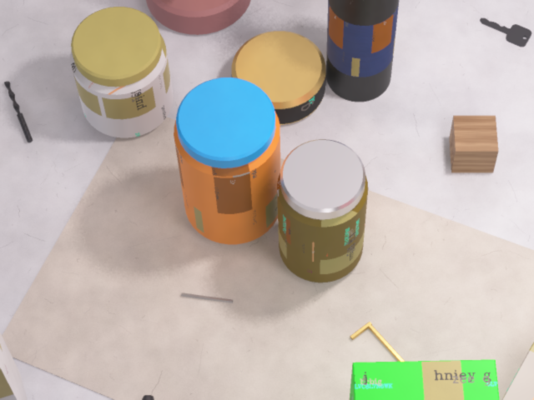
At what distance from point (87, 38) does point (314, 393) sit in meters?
0.357

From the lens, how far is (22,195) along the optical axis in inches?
46.25

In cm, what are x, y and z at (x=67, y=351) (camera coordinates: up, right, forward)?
(-12.5, -16.5, 109.9)

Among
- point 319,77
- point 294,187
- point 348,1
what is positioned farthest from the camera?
point 319,77

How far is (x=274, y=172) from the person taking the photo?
1075 millimetres

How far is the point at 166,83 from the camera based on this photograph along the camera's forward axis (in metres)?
1.169

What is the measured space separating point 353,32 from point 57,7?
12.39 inches

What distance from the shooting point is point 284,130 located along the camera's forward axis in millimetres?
1202

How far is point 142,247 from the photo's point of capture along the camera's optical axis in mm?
1145

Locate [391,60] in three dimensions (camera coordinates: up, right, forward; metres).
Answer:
(0.125, 0.111, 1.190)

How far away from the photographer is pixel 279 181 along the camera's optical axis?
41.39 inches

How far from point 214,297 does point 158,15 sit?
29.2cm

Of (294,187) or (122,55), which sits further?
(122,55)

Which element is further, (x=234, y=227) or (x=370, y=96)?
(x=370, y=96)

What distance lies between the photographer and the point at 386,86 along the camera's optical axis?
1216 mm

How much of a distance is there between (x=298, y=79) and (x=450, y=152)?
0.150 m

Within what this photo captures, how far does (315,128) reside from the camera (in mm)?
1202
